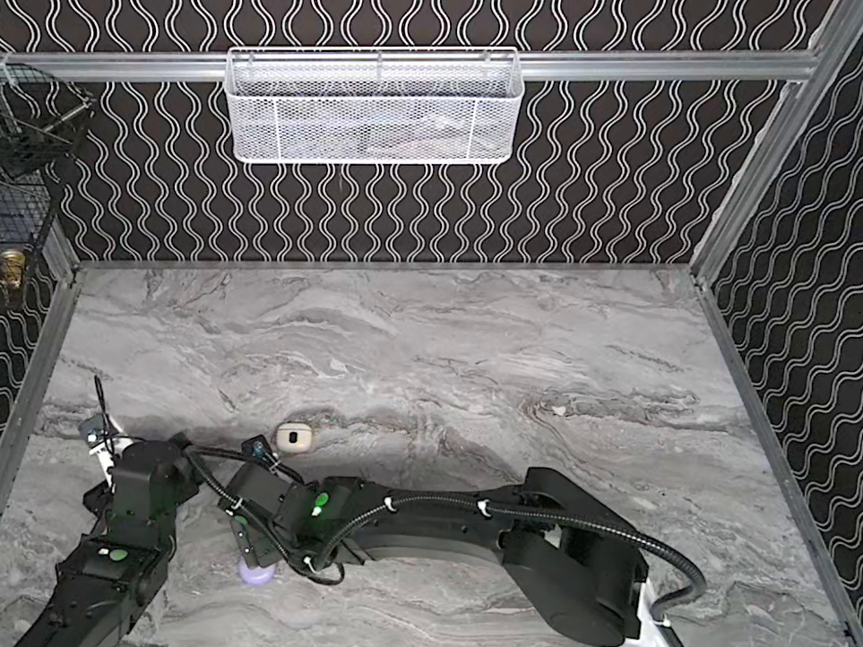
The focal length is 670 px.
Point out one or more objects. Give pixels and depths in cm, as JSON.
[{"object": "white wire mesh basket", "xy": [428, 113], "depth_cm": 96.7}]
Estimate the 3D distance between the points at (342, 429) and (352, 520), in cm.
38.1
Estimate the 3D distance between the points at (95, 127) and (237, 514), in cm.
68.3
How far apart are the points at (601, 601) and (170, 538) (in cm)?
41.8
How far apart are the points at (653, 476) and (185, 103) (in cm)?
89.4
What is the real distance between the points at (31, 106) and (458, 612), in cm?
95.1
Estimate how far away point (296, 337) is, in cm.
113.0
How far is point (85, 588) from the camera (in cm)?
58.7
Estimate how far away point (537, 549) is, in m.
0.51
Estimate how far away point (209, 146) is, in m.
1.09
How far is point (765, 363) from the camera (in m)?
1.08
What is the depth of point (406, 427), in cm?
102.1
